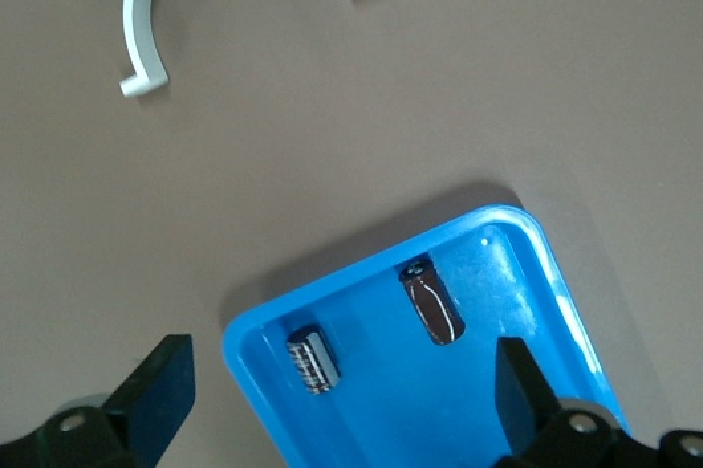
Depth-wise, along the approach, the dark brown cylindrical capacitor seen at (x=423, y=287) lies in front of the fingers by 22 cm.
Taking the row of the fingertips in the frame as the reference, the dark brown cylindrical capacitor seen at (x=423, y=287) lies above it.
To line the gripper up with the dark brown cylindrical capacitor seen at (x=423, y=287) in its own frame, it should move 4 cm right and 4 cm down.
